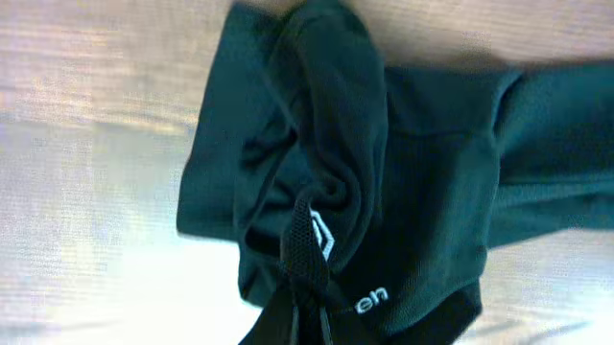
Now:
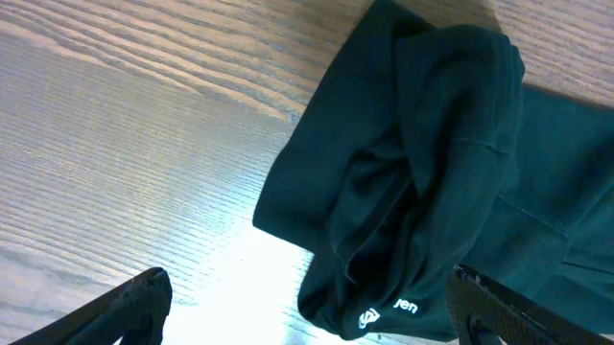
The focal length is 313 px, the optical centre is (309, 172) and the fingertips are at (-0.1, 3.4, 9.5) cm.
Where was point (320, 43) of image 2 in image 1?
[195, 54]
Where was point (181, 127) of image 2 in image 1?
[89, 160]
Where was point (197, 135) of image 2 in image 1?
[106, 165]
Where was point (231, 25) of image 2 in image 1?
[108, 55]
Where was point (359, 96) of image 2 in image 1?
[242, 93]
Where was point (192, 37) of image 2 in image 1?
[73, 75]
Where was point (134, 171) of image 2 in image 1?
[55, 214]
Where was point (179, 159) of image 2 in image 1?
[96, 191]
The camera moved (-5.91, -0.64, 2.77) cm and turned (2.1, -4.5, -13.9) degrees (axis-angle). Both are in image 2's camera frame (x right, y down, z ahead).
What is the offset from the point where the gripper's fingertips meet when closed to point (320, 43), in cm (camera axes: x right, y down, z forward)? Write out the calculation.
Match in image 1: (195, 54)
Lens distortion: small
Corrected for the turn = (195, 54) rotated by (-2.1, 4.5, 13.9) degrees = (252, 49)
Disparity in x = 252 - 320 = -68 px
Pixels from centre = 252 - 309 = -57 px
Depth = (focal length * move right - pixels from centre * move ahead) / disparity = (313 * (-5.91) - (-57) * 2.77) / (-68) = (-1849.83 - (-157.89)) / (-68) = -1691.94 / (-68) = 24.9 cm
Right of the camera = (x - centre x) * depth / focal length = (320 - 309) * 24.9 / 313 = 0.9 cm
Down from the camera = (y - centre y) * depth / focal length = (43 - 172) * 24.9 / 313 = -10.3 cm
Offset = (right, down, depth) - fingertips = (0.9, -10.3, 24.9) - (-0.1, 3.4, 9.5) = (1.0, -13.7, 15.4) cm
Between the fingers? no
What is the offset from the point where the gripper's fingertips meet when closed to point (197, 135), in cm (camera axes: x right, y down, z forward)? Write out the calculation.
Match in image 1: (106, 165)
Lens distortion: small
Corrected for the turn = (106, 165) rotated by (-2.1, 4.5, 13.9) degrees = (145, 133)
Disparity in x = 145 - 197 = -52 px
Pixels from centre = 145 - 309 = -164 px
Depth = (focal length * move right - pixels from centre * move ahead) / disparity = (313 * (-5.91) - (-164) * 2.77) / (-52) = (-1849.83 - (-454.28)) / (-52) = -1395.55 / (-52) = 26.8 cm
Right of the camera = (x - centre x) * depth / focal length = (197 - 309) * 26.8 / 313 = -9.6 cm
Down from the camera = (y - centre y) * depth / focal length = (135 - 172) * 26.8 / 313 = -3.2 cm
Offset = (right, down, depth) - fingertips = (-9.6, -3.2, 26.8) - (-0.1, 3.4, 9.5) = (-9.5, -6.6, 17.3) cm
Between the fingers? no
